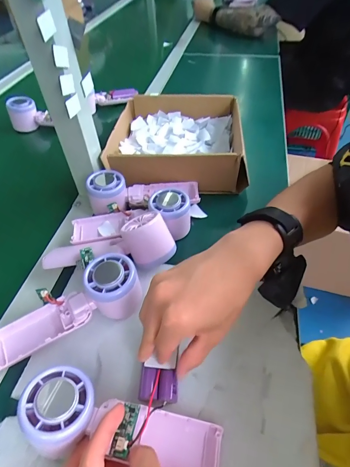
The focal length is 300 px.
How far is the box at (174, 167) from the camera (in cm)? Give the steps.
Edges: (101, 154), (245, 154)
Real size ≈ 26.1 cm
Size in pixels = 245 − 101 = 144 px
Distance from the camera = focal length × real size / size in pixels = 300 × 26.1 / 144 = 54.4 cm
